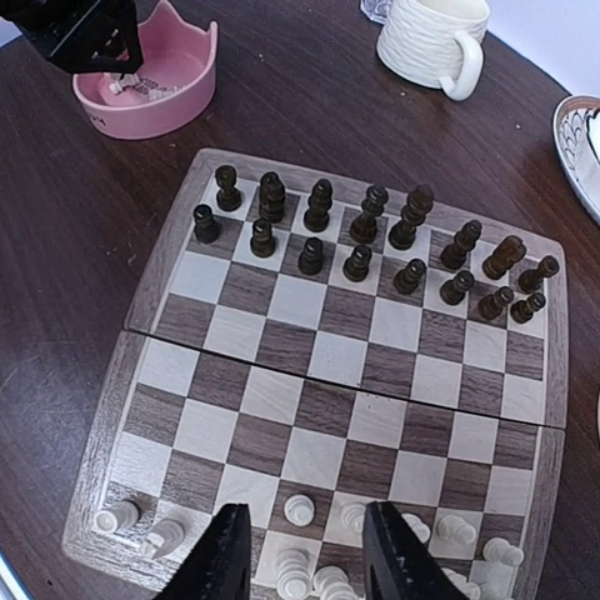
<question>What's the vertical misalignment between the gripper heading and the white pawn seen at (x=499, y=550), seen in the wrist cam?
[A] up: 0.12 m
[B] down: 0.12 m</question>
<answer>B</answer>
<question>What's the vertical misalignment between the gripper heading and the pink cat-shaped bowl seen at (x=179, y=50), seen in the wrist cam?
[A] up: 0.16 m
[B] down: 0.16 m</question>
<answer>A</answer>
<question>Is the square wooden chessboard seen at (x=265, y=381) right of the gripper or left of it?
[A] right
[B] left</question>
<answer>B</answer>
<question>The white pawn seen at (x=499, y=550) on the left side of the tool?
[A] Yes
[B] No</question>
<answer>B</answer>
<question>I need the approach-axis distance from the fingertips to the white pawn seen at (x=499, y=550).
[A] 0.06 m
[B] 0.04 m</question>
<answer>A</answer>
<question>How far to go forward till I'm level with the pink cat-shaped bowl seen at (x=179, y=50)?
[A] 0.73 m
[B] 0.35 m
[C] 0.17 m
[D] 1.52 m</question>
<answer>B</answer>
<question>I'm aiming for the pink cat-shaped bowl seen at (x=179, y=50): left or right from here?
[A] right
[B] left</question>
<answer>B</answer>
